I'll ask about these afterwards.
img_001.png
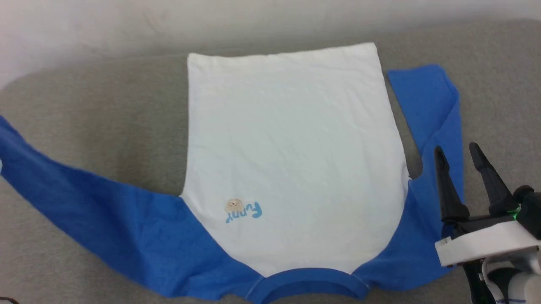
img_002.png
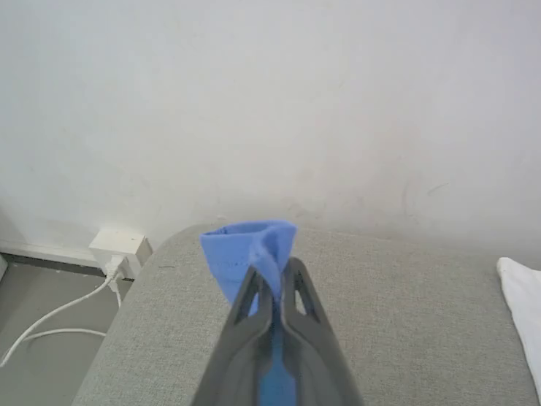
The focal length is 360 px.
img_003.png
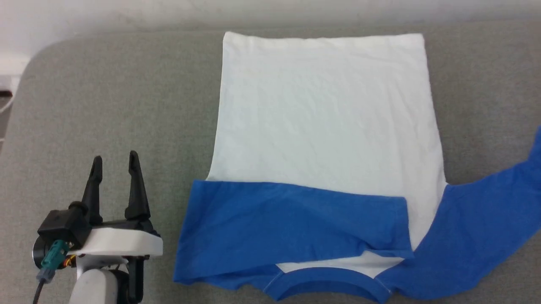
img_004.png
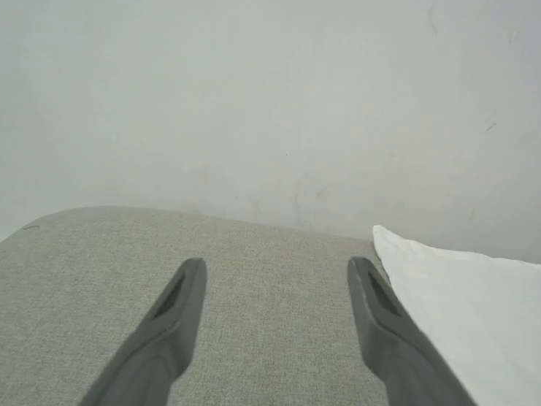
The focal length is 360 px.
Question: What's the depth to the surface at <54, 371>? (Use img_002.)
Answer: 66.4 centimetres

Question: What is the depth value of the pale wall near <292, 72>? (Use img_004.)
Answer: 46.9 centimetres

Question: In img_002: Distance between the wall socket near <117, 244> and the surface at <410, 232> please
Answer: 52.2 centimetres

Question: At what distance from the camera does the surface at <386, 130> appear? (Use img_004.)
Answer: 48.7 centimetres

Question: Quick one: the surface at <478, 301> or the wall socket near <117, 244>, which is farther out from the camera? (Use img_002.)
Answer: The wall socket near <117, 244>

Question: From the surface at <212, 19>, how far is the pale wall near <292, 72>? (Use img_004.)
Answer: 11.3 centimetres

